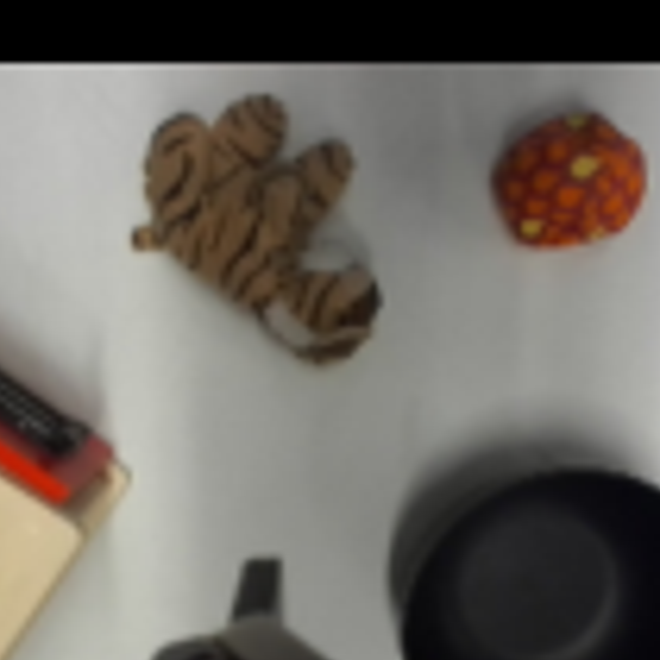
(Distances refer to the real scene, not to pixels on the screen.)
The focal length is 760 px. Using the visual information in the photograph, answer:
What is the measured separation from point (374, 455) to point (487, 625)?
12.5 centimetres

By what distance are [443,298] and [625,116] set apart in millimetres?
134

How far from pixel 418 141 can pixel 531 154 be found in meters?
0.066

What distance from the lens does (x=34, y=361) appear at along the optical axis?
426 millimetres

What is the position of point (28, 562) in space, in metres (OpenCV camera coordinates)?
(-0.135, 0.103, 0.327)

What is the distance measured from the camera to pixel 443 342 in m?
0.432

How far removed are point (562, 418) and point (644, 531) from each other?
0.078 m

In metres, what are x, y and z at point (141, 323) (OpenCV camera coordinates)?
(-0.104, -0.003, 0.427)

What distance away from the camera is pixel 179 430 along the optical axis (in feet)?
1.407

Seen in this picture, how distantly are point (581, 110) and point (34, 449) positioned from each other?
1.080 feet

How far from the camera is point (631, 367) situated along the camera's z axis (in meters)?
0.437

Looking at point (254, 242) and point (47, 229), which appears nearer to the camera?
point (254, 242)

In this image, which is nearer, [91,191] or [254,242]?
[254,242]

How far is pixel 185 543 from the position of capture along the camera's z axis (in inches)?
16.96

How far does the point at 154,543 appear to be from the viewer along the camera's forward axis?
43.0 centimetres

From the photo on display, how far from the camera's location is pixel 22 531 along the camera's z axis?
0.327 m

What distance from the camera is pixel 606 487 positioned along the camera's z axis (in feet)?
1.302

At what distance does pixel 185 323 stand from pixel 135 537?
5.02 inches

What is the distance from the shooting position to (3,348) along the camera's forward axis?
0.425m

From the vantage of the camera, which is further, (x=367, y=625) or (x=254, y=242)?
(x=367, y=625)

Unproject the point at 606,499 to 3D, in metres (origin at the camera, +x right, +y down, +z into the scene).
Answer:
(0.153, 0.093, 0.410)
